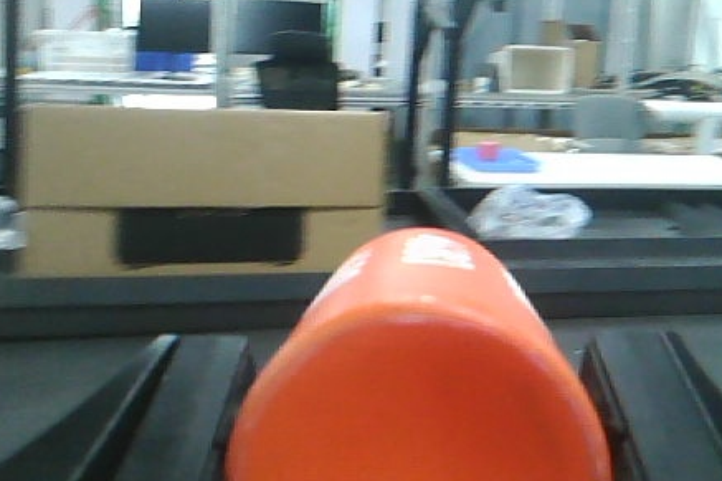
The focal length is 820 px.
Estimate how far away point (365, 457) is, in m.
0.10
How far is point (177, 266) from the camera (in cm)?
102.2
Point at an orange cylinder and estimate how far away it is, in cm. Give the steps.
Pixel: (422, 455)
Edge pixels: (242, 406), (592, 406)
Size in the image = 592 - 242 = 350 px
Real size ~ 4.1 cm
Distance = focal length * real size / size in the image = 820 * 4.1 / 350 = 9.6 cm
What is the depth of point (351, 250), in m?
1.07
